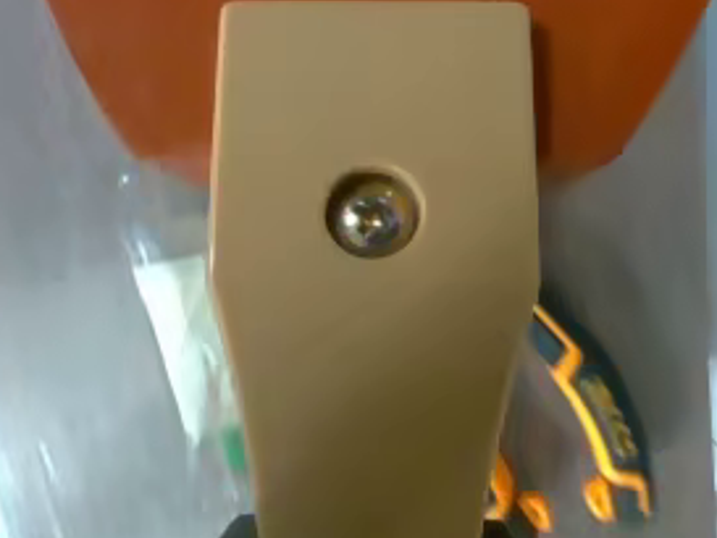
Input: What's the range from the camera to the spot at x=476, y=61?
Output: Approximately 73 mm
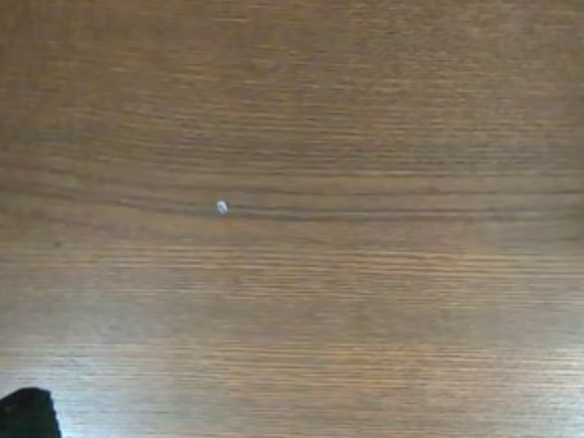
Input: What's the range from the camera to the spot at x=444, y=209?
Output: Approximately 261 mm
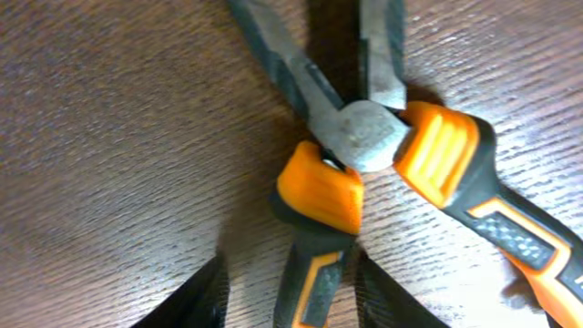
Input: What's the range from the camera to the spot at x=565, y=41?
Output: Approximately 69 mm
